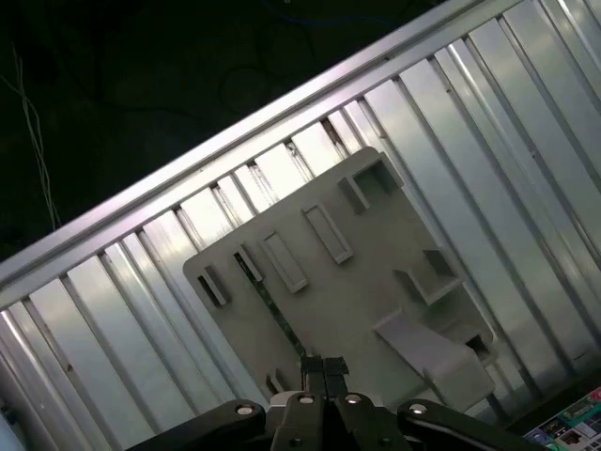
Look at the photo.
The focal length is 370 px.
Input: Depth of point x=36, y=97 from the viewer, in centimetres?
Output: 114.9cm.
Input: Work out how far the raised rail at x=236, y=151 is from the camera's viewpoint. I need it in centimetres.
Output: 34.4cm.
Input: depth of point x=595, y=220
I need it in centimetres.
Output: 35.4cm.
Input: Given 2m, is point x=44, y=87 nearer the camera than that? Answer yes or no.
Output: Yes.
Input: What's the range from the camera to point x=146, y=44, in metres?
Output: 1.153m.
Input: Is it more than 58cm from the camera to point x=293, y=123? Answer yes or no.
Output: No.
